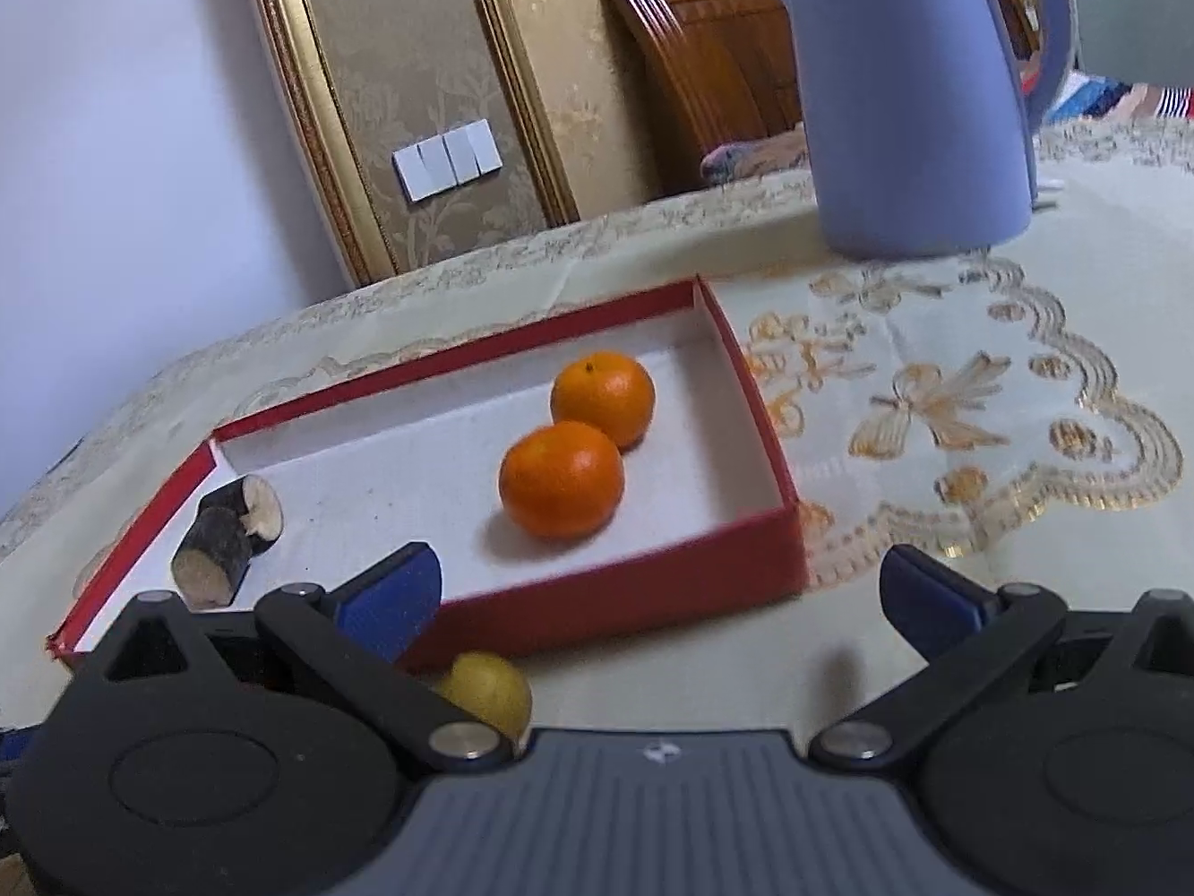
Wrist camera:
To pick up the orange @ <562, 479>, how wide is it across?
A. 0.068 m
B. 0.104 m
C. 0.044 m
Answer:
C. 0.044 m
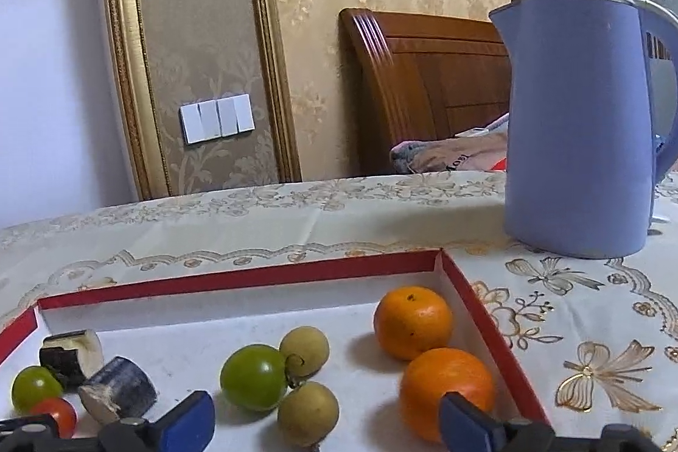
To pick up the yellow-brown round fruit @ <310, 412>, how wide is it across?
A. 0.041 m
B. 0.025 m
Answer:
B. 0.025 m
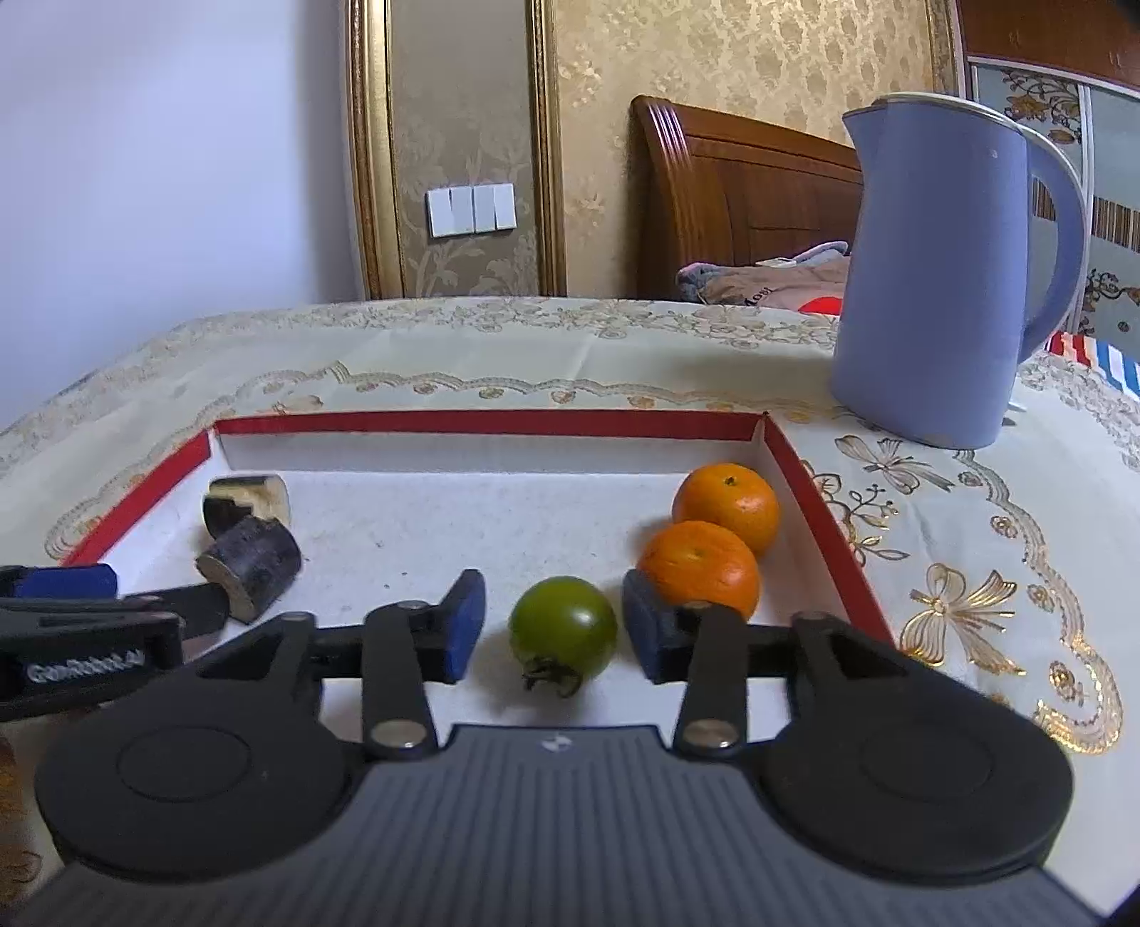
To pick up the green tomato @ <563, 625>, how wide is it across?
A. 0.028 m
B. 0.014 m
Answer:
A. 0.028 m
